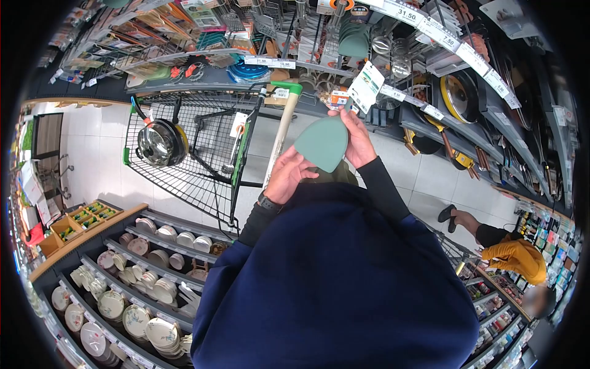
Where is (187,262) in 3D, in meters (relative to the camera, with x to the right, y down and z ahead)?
(-0.879, 0.549, 1.224)

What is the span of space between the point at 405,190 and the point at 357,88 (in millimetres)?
1545

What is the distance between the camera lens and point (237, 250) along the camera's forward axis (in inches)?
16.42

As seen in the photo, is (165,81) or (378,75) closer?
(378,75)

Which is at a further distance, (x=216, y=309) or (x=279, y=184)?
(x=279, y=184)

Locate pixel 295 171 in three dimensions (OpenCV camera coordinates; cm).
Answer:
(-0.9, -4.5, 42.7)

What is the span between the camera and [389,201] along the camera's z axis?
0.369 metres

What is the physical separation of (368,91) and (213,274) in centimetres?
57.4

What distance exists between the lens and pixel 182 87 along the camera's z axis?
0.939 metres

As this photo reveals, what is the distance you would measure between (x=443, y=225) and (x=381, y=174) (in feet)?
7.231

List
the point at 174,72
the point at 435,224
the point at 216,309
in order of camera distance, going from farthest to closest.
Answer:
the point at 435,224, the point at 174,72, the point at 216,309

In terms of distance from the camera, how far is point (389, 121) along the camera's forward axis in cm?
132.1

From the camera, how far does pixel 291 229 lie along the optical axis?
0.354 metres

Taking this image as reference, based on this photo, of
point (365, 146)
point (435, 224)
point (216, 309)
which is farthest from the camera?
point (435, 224)

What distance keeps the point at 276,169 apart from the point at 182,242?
1.591 m

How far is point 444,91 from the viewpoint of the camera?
0.539 meters

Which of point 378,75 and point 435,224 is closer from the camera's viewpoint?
point 378,75

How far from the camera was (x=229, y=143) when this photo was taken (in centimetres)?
102.3

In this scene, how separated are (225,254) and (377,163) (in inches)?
16.03

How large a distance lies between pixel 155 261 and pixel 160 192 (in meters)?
0.754

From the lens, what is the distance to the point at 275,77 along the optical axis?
944 millimetres

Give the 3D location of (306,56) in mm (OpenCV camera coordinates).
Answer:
(27, -540, 618)

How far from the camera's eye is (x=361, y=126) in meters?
0.372
